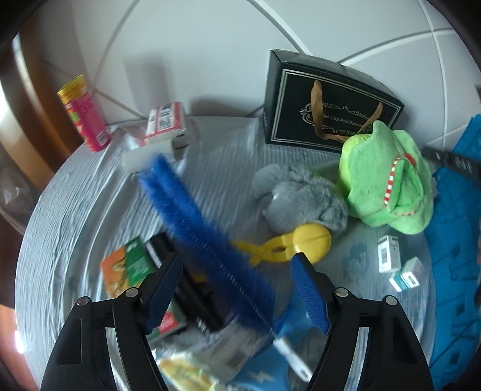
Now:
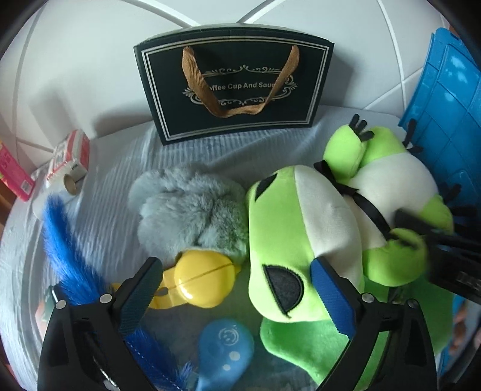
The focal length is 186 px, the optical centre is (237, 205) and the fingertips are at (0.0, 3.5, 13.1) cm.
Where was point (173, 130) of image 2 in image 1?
[279, 134]
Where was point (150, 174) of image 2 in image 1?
[279, 166]
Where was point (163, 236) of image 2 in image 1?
[300, 208]
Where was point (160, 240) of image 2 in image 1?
[295, 212]
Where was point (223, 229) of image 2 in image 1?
[336, 210]
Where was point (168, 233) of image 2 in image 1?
[305, 207]
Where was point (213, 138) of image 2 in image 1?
[305, 150]
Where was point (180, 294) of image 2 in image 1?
[294, 251]
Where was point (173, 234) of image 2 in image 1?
[308, 208]
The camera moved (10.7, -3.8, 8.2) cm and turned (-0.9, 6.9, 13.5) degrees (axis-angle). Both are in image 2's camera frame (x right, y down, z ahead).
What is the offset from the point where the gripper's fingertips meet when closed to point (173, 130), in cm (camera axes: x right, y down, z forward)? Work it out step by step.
In image 1: (279, 134)
Lens distortion: too large to triangulate
Depth ~ 25.9 cm
Right of the camera ~ -9.8 cm
Down from the camera ~ -11.7 cm
From the fingertips = (right, down, depth) - fingertips = (-9.8, -11.7, 25.9) - (0.0, 3.5, 13.1) = (-9.8, -15.2, 12.8) cm
Between the fingers? no
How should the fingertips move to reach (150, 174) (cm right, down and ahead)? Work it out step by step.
In image 1: (279, 166)
Lens distortion: too large to triangulate
Depth ~ 18.0 cm
Right of the camera ~ -9.2 cm
Down from the camera ~ -3.2 cm
From the fingertips = (right, down, depth) - fingertips = (-9.2, -3.2, 18.0) - (0.0, 3.5, 13.1) = (-9.2, -6.7, 4.9) cm
Between the fingers? no
